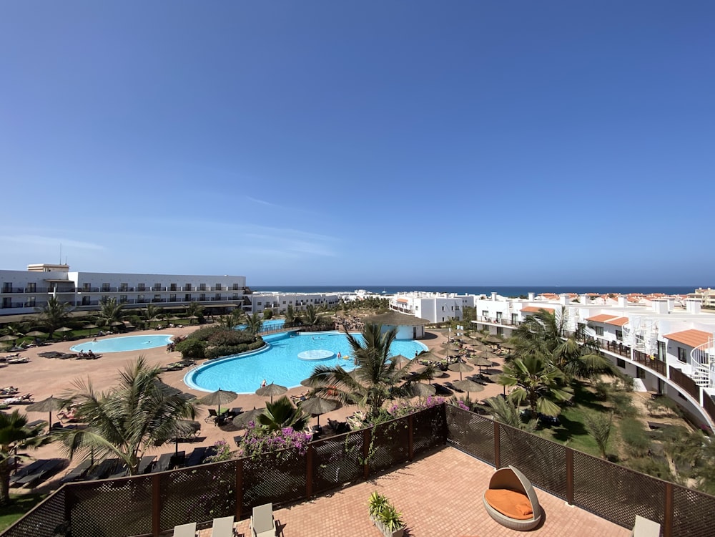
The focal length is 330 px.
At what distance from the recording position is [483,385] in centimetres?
2102

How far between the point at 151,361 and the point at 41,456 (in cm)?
1613

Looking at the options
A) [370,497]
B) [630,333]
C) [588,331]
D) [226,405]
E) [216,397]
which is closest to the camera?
[370,497]

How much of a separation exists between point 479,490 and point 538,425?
386 inches

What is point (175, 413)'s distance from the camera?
8.72 metres

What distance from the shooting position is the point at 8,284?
43906 millimetres

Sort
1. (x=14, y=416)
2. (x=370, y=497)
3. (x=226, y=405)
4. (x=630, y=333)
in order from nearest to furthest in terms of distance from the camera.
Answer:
1. (x=370, y=497)
2. (x=14, y=416)
3. (x=226, y=405)
4. (x=630, y=333)

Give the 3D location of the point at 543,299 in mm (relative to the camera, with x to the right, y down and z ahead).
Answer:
(23385, 3920, 41062)

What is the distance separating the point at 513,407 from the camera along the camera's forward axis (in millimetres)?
12438

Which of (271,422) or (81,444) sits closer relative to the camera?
(81,444)

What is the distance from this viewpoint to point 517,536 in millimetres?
6277

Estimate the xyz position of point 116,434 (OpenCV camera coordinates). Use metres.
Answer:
(-5.94, 4.08, 8.02)

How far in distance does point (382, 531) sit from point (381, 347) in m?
6.59

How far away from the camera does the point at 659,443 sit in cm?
1275

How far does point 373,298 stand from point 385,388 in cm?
6626

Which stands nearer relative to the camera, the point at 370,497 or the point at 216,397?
the point at 370,497

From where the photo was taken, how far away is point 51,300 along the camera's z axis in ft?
132

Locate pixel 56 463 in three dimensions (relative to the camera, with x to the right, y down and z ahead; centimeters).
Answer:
(-1022, 662, 1107)

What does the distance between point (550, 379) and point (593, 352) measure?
31.6 feet

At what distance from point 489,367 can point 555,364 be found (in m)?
7.54

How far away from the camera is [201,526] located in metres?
6.60

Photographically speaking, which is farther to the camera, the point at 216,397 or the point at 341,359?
the point at 341,359

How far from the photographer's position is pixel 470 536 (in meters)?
6.22
